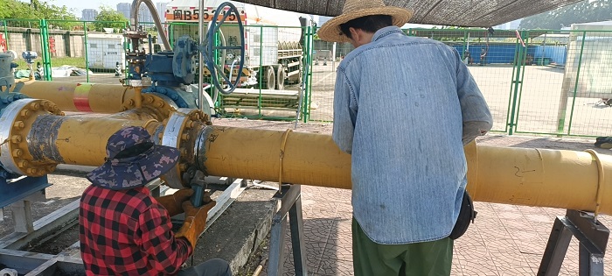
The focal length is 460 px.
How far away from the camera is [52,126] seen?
8.38 feet

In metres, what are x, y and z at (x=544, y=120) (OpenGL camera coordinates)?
(5.91, 0.43, -11.41)

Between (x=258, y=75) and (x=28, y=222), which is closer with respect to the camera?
(x=28, y=222)

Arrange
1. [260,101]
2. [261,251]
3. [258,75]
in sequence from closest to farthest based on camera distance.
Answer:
[261,251], [260,101], [258,75]

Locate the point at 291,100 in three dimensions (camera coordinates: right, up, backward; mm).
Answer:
(-324, 843, -10312)

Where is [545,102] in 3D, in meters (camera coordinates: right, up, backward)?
(7.83, 1.14, -15.01)

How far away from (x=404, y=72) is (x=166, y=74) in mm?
2381

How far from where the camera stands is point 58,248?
3.45 meters

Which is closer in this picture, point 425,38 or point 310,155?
point 425,38

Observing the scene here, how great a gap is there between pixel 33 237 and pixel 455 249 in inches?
131

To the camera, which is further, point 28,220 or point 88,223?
point 28,220

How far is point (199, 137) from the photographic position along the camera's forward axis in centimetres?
241

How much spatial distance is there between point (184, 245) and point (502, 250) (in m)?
2.93

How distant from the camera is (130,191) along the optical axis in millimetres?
1873

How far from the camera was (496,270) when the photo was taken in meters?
3.58

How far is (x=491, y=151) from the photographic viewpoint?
2.28 meters

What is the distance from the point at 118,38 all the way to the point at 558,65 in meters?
15.2

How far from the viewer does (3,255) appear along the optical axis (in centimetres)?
290

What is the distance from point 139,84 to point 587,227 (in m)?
2.85

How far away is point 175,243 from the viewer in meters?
2.02

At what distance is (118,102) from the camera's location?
4297 millimetres

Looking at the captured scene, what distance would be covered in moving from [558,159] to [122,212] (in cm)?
198

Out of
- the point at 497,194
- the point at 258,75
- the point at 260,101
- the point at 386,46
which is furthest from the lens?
the point at 258,75
